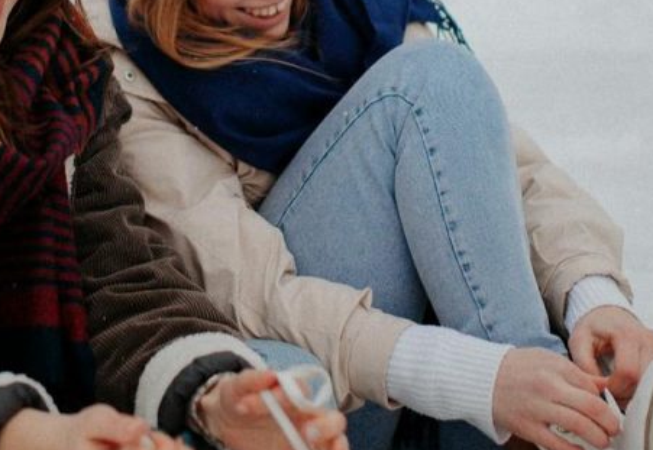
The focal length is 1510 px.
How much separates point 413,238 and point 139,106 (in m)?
0.47

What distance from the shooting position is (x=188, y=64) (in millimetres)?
2186

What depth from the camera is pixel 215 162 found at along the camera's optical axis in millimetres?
2236

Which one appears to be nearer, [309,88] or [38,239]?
[38,239]

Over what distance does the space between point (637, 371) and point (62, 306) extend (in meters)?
0.72

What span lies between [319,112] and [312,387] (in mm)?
531

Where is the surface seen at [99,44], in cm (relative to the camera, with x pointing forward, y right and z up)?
(201, -30, 24)

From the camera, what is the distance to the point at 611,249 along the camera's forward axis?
7.31 feet

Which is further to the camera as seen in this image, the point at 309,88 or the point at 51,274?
the point at 309,88

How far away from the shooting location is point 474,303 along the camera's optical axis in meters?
1.99

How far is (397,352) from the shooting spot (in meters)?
1.91

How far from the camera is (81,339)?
5.90ft

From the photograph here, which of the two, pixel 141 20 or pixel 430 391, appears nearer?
pixel 430 391

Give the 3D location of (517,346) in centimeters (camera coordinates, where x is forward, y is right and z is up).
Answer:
(197, 24, -16)

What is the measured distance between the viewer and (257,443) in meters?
1.55

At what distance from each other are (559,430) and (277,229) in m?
0.48

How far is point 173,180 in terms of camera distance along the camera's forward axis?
7.00 ft

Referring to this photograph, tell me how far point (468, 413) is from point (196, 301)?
1.19 feet

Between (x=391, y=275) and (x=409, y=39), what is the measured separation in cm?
48

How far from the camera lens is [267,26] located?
2.29 meters

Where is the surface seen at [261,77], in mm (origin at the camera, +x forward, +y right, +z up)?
(2221, -96, 216)
